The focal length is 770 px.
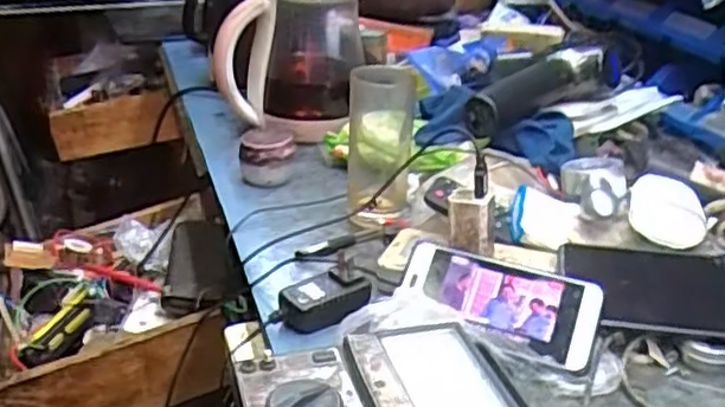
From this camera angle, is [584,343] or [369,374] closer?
[369,374]

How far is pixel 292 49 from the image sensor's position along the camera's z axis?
1059 millimetres

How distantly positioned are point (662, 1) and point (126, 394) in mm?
880

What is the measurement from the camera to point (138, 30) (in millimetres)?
1587

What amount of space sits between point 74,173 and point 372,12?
1.25 m

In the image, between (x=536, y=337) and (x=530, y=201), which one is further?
(x=530, y=201)

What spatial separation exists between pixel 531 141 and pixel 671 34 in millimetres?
299

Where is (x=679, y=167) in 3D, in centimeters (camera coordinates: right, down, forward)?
(32.9, -3.8, 80.0)

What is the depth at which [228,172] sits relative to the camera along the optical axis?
90.2 centimetres

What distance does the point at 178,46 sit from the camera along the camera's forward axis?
1376mm

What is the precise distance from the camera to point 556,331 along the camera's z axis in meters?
0.59

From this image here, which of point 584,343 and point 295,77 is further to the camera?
point 295,77

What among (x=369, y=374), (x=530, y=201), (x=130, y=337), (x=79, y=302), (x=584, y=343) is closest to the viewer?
(x=369, y=374)

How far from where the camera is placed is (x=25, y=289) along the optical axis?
92.9 centimetres

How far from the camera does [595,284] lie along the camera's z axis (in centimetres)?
60.2

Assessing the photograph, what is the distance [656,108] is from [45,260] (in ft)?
2.66

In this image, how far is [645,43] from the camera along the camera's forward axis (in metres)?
1.07

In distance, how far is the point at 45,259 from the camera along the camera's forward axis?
1.03 metres

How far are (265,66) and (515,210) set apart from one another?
1.414 feet

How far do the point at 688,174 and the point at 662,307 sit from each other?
0.750 ft

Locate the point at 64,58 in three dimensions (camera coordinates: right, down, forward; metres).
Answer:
(-0.630, -0.307, 1.631)

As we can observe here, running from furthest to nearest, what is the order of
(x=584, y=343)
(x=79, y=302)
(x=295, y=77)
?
1. (x=295, y=77)
2. (x=79, y=302)
3. (x=584, y=343)

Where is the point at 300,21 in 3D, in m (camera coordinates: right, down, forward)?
(-0.080, -0.233, 0.987)
